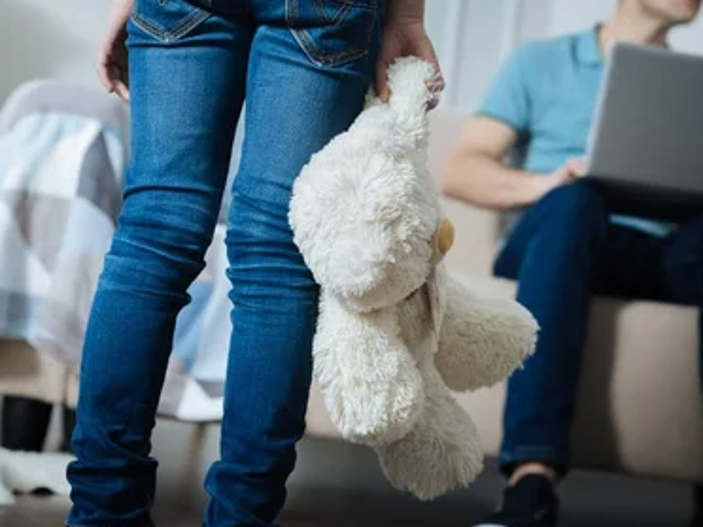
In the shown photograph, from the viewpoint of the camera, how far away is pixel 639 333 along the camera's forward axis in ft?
5.71

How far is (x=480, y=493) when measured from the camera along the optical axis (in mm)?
2185

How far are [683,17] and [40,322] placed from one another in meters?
1.22

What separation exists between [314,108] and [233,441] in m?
0.27

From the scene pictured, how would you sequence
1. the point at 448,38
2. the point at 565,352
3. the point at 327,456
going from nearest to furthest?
the point at 565,352 < the point at 327,456 < the point at 448,38

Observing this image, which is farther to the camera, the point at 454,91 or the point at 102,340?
the point at 454,91

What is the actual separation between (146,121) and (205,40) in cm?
8

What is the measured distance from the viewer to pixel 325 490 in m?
2.03

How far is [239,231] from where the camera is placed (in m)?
1.02

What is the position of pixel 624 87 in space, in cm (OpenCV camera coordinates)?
(37, -24, 169)

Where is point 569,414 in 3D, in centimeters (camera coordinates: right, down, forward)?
(29, 20, 163)

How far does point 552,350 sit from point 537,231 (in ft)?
0.62

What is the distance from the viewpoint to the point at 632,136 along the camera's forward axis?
1716 millimetres

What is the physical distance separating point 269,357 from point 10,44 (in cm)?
241

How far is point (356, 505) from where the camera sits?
187cm

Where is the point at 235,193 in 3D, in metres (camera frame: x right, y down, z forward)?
(-0.09, -0.06, 1.03)

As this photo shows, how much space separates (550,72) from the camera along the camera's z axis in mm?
2151

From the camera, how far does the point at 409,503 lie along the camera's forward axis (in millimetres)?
1955

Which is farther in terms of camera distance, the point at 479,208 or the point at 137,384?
the point at 479,208

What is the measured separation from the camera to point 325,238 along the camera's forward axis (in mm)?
947

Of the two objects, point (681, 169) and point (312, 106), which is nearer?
point (312, 106)

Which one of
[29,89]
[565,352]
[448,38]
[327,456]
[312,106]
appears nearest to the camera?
[312,106]

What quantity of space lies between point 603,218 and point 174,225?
0.89m
